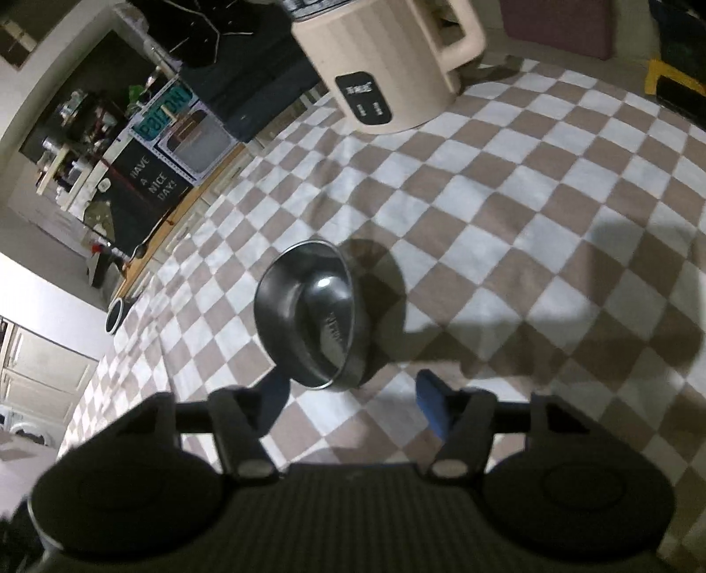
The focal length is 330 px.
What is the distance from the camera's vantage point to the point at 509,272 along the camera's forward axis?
0.651 ft

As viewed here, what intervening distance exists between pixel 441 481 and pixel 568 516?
0.03 metres

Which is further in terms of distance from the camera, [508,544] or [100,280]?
[100,280]

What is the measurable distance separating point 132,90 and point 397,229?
205.2 cm

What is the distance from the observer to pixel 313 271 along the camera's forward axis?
8.93 inches

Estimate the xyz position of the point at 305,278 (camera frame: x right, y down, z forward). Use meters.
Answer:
(-0.034, -0.015, 0.229)

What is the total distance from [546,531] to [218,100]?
6.149ft

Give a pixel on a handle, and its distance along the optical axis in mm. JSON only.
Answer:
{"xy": [471, 46], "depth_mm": 202}

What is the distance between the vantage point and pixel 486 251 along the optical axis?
21.2 cm

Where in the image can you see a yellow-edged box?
(675,84)

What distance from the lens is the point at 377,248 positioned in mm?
256

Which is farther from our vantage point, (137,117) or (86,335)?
(86,335)

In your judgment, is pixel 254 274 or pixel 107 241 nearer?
pixel 254 274

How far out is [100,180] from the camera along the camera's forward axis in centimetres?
134.1

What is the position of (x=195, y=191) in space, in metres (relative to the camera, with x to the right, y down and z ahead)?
(-0.939, -0.643, 1.705)

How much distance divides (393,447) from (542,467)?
5.86 inches

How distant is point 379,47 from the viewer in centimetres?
21.4

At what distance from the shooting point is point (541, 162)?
217 millimetres

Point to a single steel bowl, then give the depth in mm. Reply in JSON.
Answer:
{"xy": [304, 309], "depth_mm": 228}

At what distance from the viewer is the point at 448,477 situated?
0.174 ft
